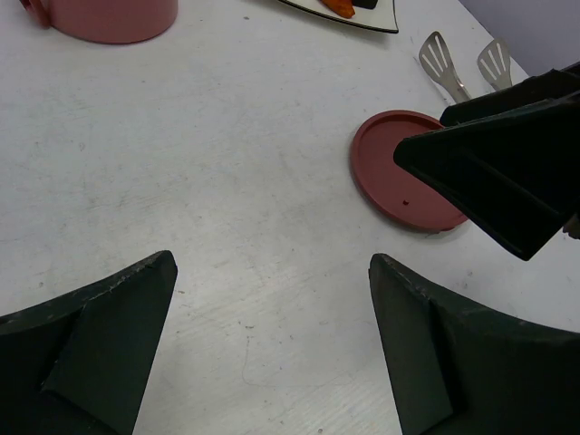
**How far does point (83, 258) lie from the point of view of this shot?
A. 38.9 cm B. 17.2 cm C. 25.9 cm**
C

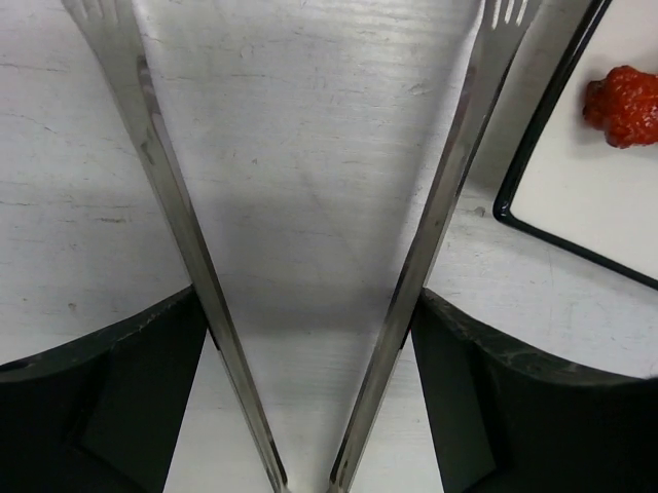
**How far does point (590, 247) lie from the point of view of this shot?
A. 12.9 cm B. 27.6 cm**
A

